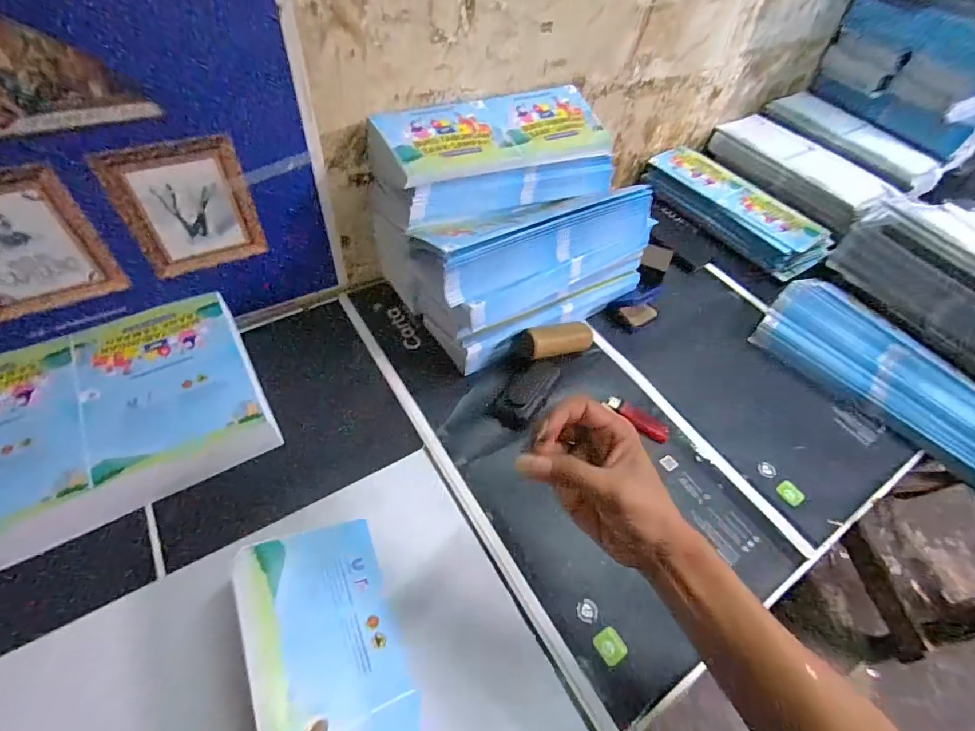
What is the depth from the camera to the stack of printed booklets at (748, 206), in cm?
79.8
